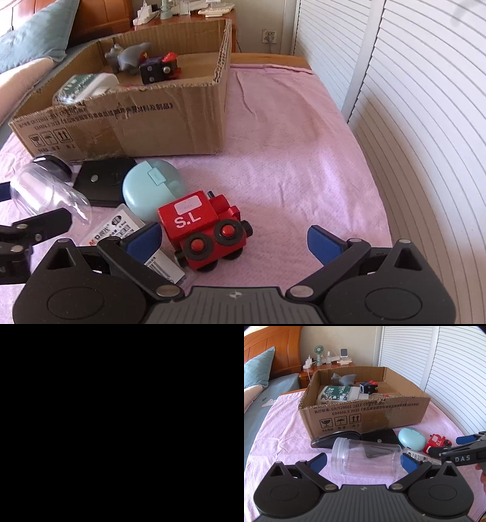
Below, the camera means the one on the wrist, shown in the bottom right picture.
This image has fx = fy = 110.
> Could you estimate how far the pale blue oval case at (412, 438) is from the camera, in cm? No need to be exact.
19 cm
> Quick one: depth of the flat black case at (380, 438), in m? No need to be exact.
0.21 m
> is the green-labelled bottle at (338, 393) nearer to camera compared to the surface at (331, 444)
No
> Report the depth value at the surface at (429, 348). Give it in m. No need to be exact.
0.44 m
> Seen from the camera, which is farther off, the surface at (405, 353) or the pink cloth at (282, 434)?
The surface at (405, 353)
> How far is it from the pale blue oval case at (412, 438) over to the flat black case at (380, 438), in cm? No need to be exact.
6 cm
